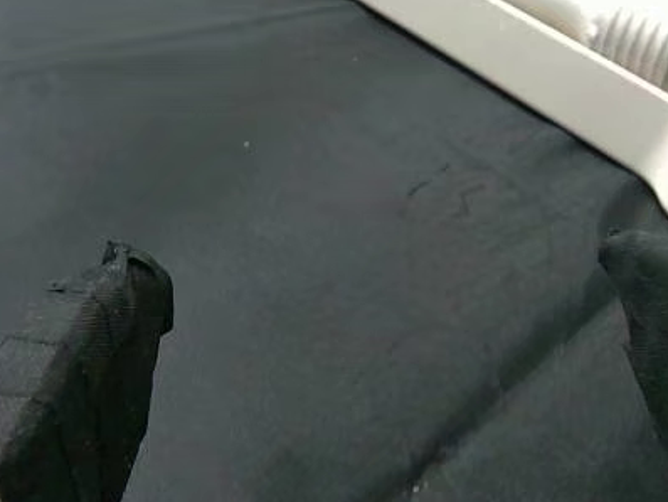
Question: How do the spot at column 214, row 54 and the spot at column 285, row 492 compare, which is closer to the camera? Answer in a sentence.
Answer: The spot at column 285, row 492 is closer to the camera.

Question: How do the spot at column 53, row 357 and the spot at column 187, row 118 compare, which is closer to the camera? Answer in a sentence.
Answer: The spot at column 53, row 357 is closer to the camera.

Question: How do the spot at column 601, row 482 and the spot at column 164, row 138 compare, which is closer to the camera? Answer in a sentence.
Answer: The spot at column 601, row 482 is closer to the camera.

Question: I want to know how far the spot at column 93, row 83 is from the camera. Tell me briefly.
Answer: Maybe 26.6 cm.

